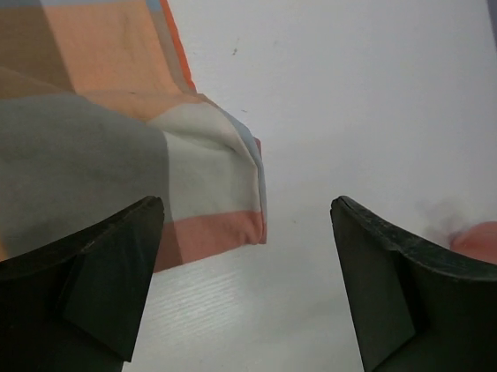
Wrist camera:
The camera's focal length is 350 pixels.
How far forward of the tool tip is the cloth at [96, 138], along the tool axis? A rough figure will do.
6 centimeters
how much do we shift the wrist sideways to center the fingers on the cloth
A) right by 9 centimeters
B) left by 9 centimeters
B)
